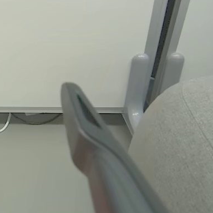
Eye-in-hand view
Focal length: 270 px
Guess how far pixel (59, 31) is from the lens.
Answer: 62.9 centimeters
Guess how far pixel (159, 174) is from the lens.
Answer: 38.2 centimeters
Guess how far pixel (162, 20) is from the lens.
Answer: 67.2 centimeters
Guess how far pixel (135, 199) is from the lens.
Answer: 7.2 centimeters
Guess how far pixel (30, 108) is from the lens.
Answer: 74.7 centimeters
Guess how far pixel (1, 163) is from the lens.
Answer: 67.3 centimeters
